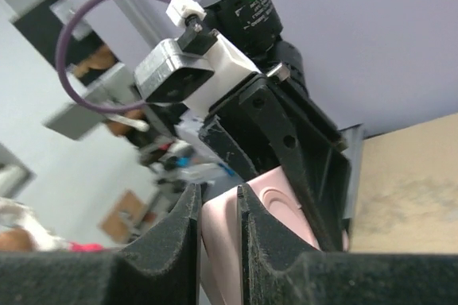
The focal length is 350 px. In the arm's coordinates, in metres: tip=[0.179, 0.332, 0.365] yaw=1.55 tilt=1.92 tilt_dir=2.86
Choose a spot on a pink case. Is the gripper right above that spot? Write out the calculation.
Pink case: at (222, 285)
Spot straight below the gripper: below the image
Offset right in the image: about -0.013 m
Offset up in the image: about -0.030 m (measured in the arm's xy plane; from this camera angle, the point appears above the landing spot)
Image right, in the arm's axes = (cos(yaw), sin(yaw)) = (cos(1.55), sin(1.55)) = (0.021, 1.000)
Image up, in the arm's axes = (-sin(yaw), cos(yaw)) = (-1.000, 0.021)
Move = offset right * image right + offset up * image up = -0.013 * (0.021, 1.000) + (-0.030) * (-1.000, 0.021) = (0.030, -0.014) m
Target = tip + move = (0.179, 0.332) + (0.030, -0.014) = (0.209, 0.318) m
Length of the move = sqrt(0.030^2 + (-0.014)^2) = 0.033 m
Lined up (within 0.02 m)? 0.033 >= 0.02, so no
